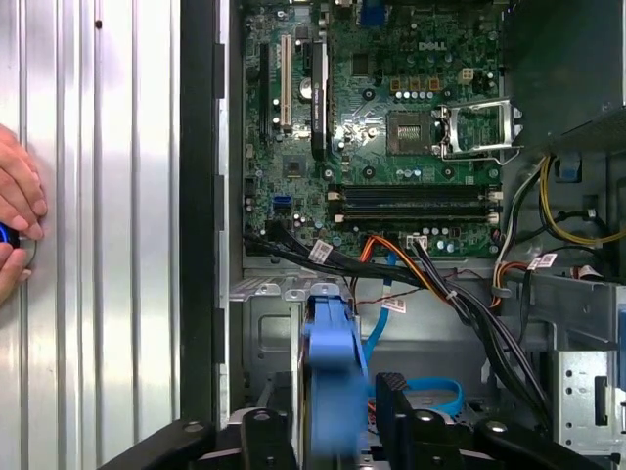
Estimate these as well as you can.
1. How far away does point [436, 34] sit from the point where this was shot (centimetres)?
37.2 centimetres from the camera.
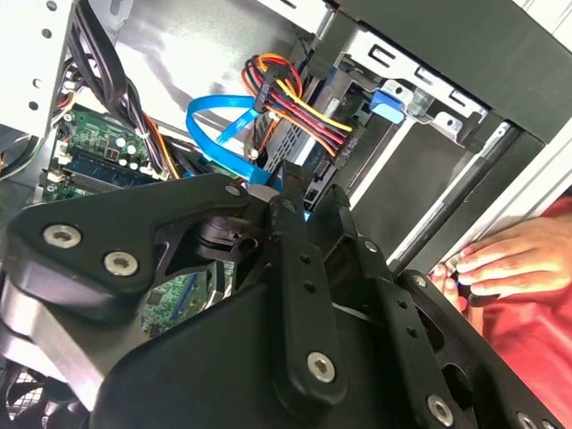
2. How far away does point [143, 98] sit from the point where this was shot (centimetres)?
30.5 centimetres from the camera.
